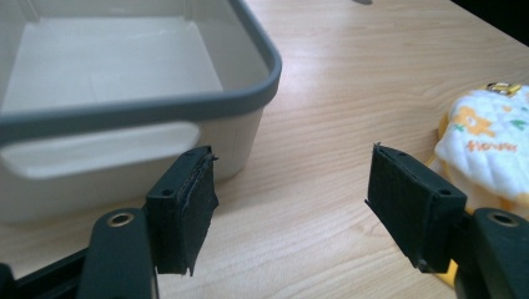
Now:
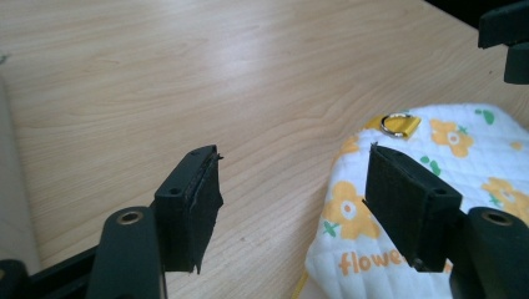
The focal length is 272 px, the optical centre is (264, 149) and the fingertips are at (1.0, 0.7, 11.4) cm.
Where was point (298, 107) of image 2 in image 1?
[400, 86]
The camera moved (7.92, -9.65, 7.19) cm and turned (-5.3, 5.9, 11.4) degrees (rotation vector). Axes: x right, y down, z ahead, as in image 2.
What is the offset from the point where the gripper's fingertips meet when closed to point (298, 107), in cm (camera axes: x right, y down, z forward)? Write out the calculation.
Match in image 1: (400, 86)
Lens distortion: small
Without the rotation = (400, 86) rotated by (5.3, -5.9, -11.4) degrees = (353, 39)
Parallax in y = 39 - 107 = -68 px
Pixels from centre = 39 - 149 = -110 px
Depth = (focal length * move down - pixels from centre * move ahead) / parallax = (272 * (-9.65) - (-110) * 7.19) / (-68) = (-2624.8 - (-790.9)) / (-68) = -1833.9 / (-68) = 27.0 cm
Right of the camera = (x - centre x) * depth / focal length = (298 - 264) * 27.0 / 272 = 3.4 cm
Down from the camera = (y - centre y) * depth / focal length = (107 - 149) * 27.0 / 272 = -4.2 cm
From the fingertips = (right, down, depth) - fingertips = (3.4, -4.2, 27.0) - (1.0, 0.7, 11.4) = (2.4, -4.9, 15.6) cm
Between the fingers? no
